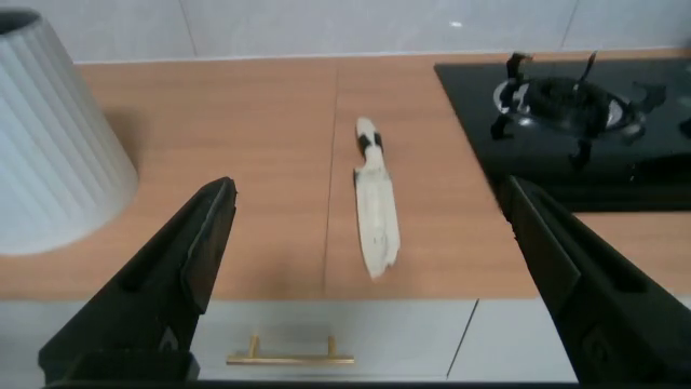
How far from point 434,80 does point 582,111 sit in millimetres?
254

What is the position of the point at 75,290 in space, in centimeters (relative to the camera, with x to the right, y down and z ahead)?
(-25.6, 9.2, 33.3)

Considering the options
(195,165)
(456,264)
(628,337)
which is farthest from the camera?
(195,165)

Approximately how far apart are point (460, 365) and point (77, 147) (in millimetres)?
517

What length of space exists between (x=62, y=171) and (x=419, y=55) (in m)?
0.676

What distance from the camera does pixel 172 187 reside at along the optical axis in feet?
1.456

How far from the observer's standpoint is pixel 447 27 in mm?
741

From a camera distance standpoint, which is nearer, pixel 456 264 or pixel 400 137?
pixel 456 264

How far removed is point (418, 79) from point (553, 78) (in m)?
0.231

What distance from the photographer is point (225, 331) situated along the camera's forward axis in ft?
1.264

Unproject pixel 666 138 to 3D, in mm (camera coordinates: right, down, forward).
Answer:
(461, -78, 500)

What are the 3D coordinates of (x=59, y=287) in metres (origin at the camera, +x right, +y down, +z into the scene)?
(-0.273, 0.091, 0.336)

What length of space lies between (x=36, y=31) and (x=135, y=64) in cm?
54.1

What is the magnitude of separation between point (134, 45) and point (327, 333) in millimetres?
752

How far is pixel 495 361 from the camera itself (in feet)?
1.507

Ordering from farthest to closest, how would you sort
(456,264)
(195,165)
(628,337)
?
1. (195,165)
2. (456,264)
3. (628,337)

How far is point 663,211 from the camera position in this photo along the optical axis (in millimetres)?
393

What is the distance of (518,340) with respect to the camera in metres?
0.412

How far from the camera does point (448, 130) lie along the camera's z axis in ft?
1.753

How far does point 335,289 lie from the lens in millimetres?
331

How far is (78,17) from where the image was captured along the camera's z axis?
0.731 meters

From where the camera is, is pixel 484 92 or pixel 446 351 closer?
pixel 446 351
